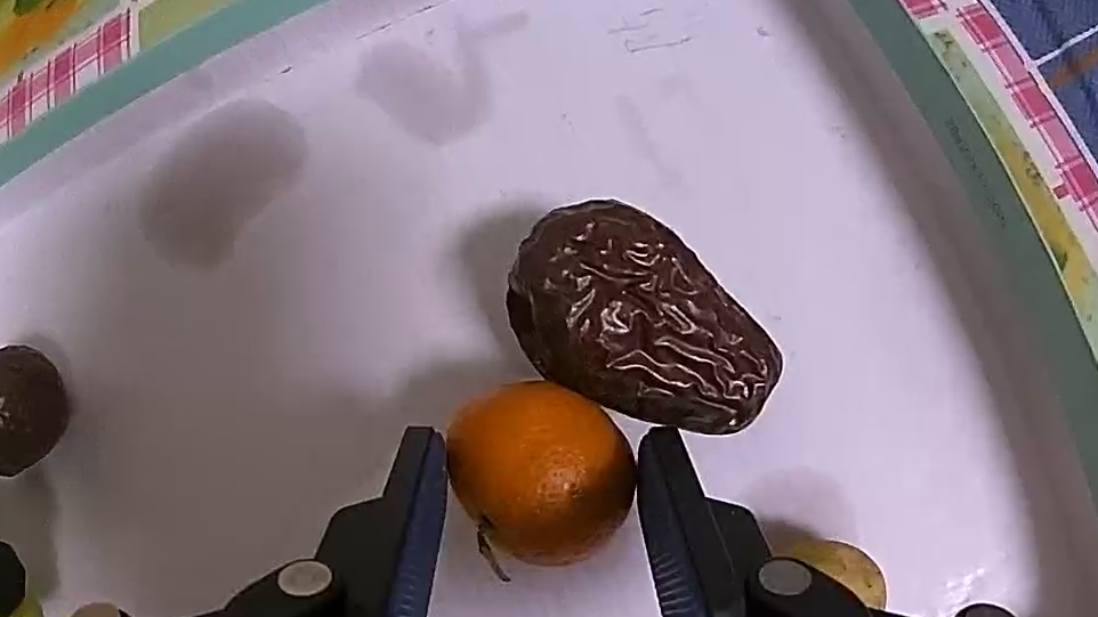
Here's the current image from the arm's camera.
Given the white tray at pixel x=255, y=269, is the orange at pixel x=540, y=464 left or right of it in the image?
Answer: Right.
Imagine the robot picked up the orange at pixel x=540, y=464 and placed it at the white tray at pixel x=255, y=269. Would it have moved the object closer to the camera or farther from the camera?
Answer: Farther.
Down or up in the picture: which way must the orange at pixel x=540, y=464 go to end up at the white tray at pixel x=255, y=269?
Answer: Up.
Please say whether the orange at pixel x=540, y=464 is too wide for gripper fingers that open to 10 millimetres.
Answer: Yes.
